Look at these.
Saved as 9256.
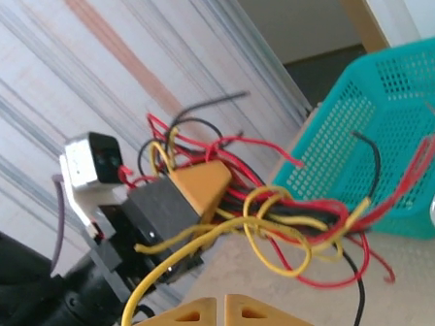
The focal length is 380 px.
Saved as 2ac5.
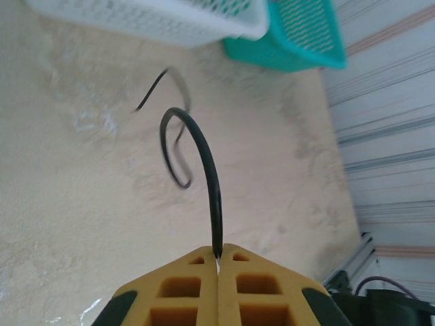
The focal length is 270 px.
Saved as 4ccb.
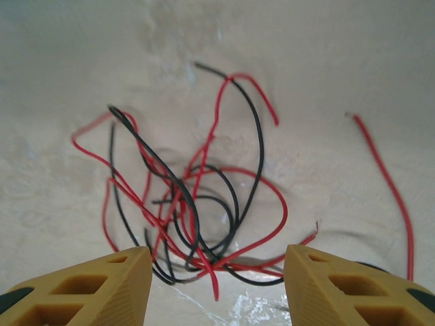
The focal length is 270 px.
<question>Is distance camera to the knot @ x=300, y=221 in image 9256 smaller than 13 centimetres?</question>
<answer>no</answer>
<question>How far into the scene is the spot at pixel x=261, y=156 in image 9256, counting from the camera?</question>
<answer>Maybe 93.0 centimetres.</answer>
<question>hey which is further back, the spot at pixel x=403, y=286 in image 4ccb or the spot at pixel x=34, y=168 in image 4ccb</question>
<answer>I'd go with the spot at pixel x=34, y=168 in image 4ccb.</answer>
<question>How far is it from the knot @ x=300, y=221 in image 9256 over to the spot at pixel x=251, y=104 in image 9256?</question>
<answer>Close to 69.1 centimetres.</answer>
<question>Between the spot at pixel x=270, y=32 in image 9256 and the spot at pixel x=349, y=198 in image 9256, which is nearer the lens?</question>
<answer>The spot at pixel x=349, y=198 in image 9256, by the look of it.</answer>
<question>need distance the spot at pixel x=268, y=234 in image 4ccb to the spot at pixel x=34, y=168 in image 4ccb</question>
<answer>approx 28.1 centimetres</answer>
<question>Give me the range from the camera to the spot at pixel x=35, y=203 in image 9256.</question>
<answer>66.2 centimetres from the camera.</answer>
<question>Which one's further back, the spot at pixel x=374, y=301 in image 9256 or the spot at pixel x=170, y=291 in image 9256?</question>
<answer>The farther one is the spot at pixel x=170, y=291 in image 9256.</answer>
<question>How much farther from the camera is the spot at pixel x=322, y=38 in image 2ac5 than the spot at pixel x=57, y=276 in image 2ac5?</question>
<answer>Roughly 30.3 centimetres farther from the camera.</answer>
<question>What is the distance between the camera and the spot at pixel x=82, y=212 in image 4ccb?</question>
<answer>It's 29.1 centimetres away.</answer>
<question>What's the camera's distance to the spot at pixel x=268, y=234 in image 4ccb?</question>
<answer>The spot at pixel x=268, y=234 in image 4ccb sits about 22.1 centimetres away.</answer>
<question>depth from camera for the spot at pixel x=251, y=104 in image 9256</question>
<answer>Somewhere near 90.7 centimetres.</answer>
